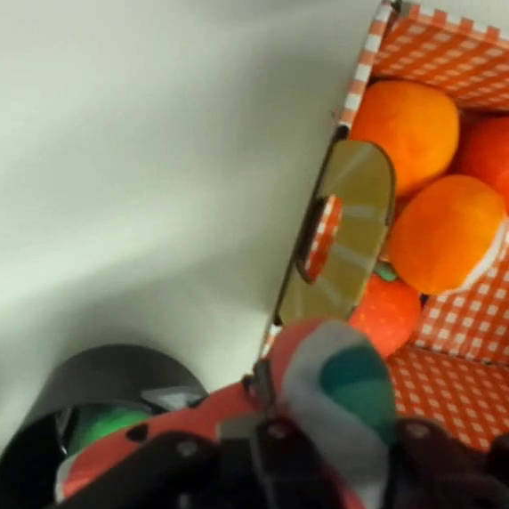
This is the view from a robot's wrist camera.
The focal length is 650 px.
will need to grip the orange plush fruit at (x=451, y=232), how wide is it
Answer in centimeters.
4.6

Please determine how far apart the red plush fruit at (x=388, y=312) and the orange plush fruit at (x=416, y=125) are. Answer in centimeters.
9.1

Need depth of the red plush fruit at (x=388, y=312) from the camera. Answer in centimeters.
33.2

